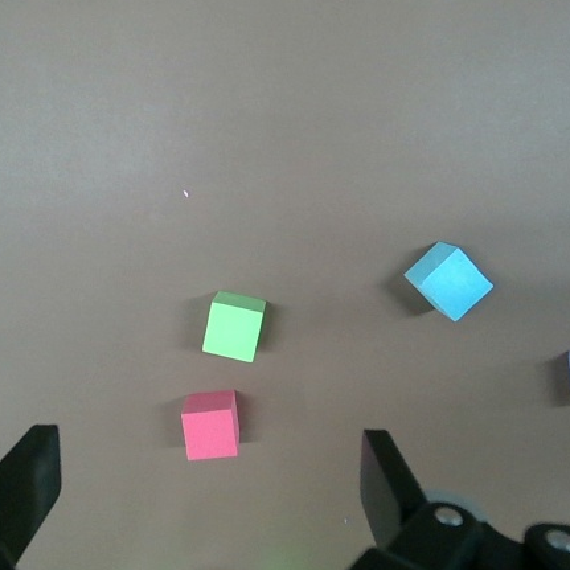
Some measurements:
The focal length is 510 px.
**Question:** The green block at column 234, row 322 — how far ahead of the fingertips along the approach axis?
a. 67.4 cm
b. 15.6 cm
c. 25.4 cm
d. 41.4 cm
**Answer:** d

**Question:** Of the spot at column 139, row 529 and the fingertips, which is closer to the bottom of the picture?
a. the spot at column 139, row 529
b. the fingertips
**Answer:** a

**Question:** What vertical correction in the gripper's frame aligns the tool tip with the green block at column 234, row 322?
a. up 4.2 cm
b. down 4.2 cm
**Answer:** b

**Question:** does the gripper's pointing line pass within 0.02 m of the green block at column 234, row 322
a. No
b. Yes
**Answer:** a

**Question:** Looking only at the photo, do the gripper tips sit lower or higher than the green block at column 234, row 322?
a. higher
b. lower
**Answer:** b

